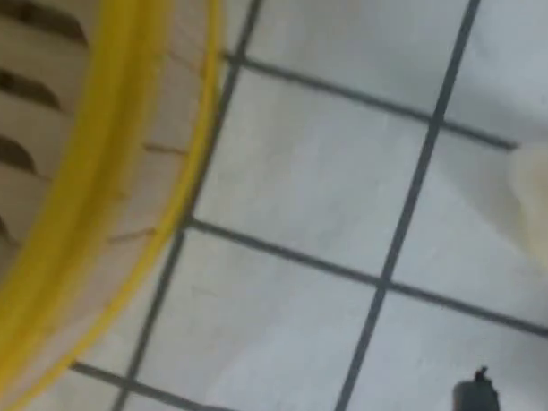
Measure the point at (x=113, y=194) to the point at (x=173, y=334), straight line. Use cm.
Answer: ~6.6 centimetres.
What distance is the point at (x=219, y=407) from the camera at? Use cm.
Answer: ~19.4 centimetres.
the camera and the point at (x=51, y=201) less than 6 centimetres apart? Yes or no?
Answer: No.
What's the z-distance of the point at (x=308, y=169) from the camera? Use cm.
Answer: ~19.5 centimetres.
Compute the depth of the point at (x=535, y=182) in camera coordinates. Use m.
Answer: ~0.174 metres.
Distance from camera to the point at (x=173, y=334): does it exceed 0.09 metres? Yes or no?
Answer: Yes.
